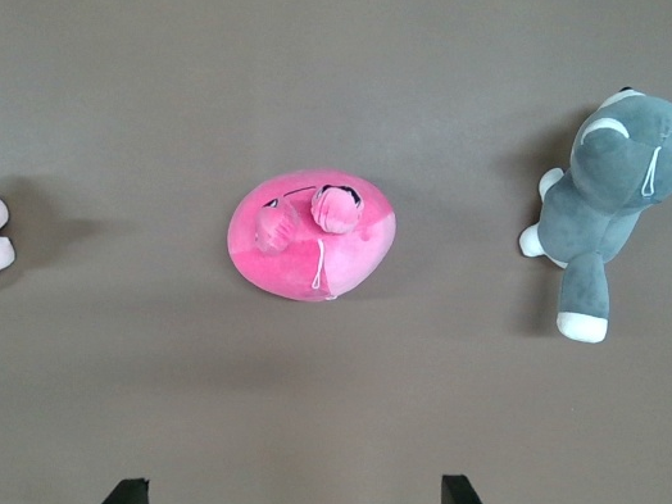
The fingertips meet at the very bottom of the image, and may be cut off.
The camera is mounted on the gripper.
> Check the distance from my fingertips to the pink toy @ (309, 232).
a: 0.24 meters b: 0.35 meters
b: 0.35 meters
